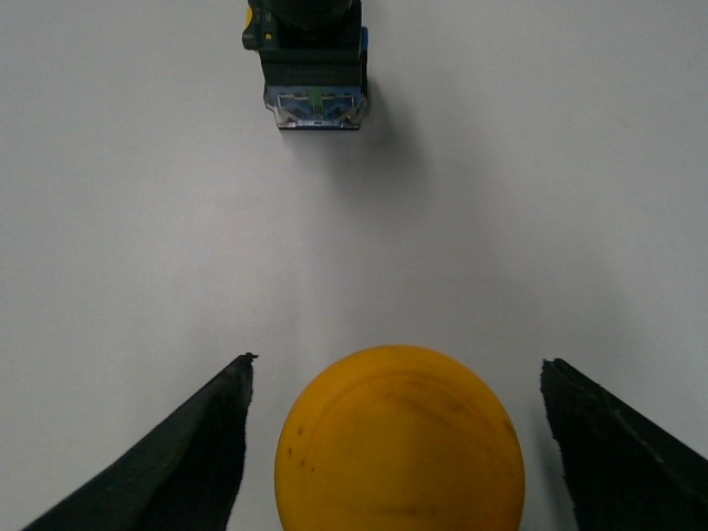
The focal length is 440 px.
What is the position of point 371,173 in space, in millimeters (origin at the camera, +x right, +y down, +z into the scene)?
(6, -37, 167)

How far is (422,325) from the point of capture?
5.85 inches

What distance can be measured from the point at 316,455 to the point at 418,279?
9.6 cm

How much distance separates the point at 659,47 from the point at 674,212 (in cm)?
8.1

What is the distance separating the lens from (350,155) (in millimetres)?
169

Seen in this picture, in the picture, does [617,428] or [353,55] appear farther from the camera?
[353,55]

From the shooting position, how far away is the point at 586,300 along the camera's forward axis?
0.15 m

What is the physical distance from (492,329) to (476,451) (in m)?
0.09

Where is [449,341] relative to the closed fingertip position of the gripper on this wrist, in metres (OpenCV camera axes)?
(0.024, 0.001, 0.047)

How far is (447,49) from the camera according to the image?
18.6cm

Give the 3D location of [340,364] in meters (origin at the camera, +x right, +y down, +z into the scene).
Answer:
(-0.002, 0.016, 0.073)

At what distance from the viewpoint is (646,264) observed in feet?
0.52

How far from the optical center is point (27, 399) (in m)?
0.14

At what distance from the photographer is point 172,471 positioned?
0.06m

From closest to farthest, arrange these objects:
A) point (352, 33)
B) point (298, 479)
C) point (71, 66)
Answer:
point (298, 479) → point (352, 33) → point (71, 66)

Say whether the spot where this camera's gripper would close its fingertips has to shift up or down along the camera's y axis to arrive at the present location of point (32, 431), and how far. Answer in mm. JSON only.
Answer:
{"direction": "down", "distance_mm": 28}

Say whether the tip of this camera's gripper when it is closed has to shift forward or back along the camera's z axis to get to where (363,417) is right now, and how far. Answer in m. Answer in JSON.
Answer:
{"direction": "back", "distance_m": 0.033}

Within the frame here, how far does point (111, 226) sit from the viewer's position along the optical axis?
157mm

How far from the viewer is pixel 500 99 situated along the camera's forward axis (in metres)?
0.18

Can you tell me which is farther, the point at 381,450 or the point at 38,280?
the point at 38,280

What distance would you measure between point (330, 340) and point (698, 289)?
0.13m

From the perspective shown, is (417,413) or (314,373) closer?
(417,413)

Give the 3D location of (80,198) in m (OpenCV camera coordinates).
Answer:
(-0.101, -0.027, 0.160)

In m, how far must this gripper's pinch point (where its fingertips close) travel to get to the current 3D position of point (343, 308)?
0.05

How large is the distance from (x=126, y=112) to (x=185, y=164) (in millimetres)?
35

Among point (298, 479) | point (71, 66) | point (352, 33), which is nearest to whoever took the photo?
point (298, 479)
